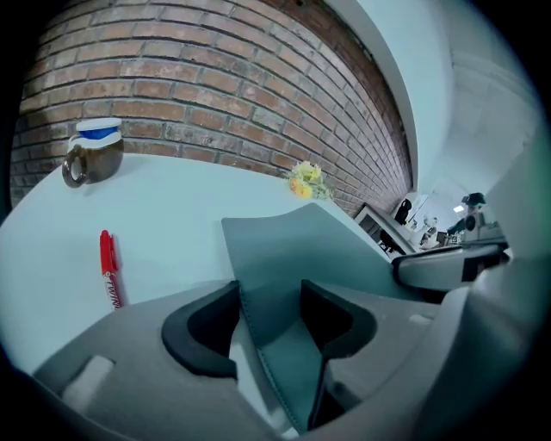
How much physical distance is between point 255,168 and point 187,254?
0.437 m

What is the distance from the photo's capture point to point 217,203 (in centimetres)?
19.0

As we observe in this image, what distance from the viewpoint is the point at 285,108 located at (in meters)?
0.367

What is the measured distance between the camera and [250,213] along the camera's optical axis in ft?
0.673

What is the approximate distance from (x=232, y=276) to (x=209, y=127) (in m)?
0.420

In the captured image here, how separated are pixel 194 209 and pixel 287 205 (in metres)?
0.186

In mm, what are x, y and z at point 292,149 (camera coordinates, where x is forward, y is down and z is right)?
(488, -278, 81)

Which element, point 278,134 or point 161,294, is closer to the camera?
point 161,294

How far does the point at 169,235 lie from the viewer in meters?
0.115

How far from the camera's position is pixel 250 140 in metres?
0.405

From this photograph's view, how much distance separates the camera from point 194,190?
0.190 metres

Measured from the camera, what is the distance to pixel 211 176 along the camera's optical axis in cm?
24.9

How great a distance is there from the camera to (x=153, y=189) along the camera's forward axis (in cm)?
15.2

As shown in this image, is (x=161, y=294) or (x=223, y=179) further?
(x=223, y=179)

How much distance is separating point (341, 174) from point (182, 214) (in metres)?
0.811

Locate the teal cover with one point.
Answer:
(293, 251)

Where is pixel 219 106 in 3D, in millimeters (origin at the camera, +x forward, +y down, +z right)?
(296, -327, -155)

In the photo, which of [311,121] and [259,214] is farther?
[311,121]
